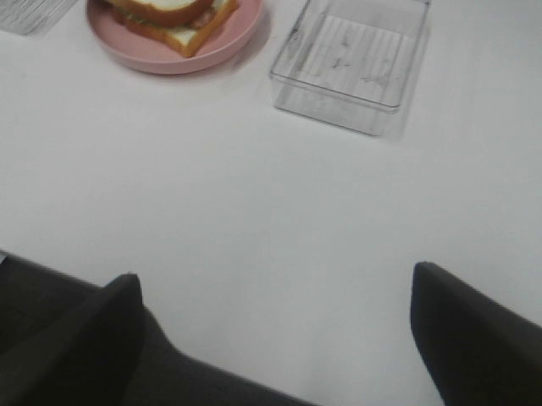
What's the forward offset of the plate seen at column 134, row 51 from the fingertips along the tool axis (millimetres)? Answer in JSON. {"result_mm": 413}
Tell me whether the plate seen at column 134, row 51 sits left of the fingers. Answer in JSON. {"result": true}
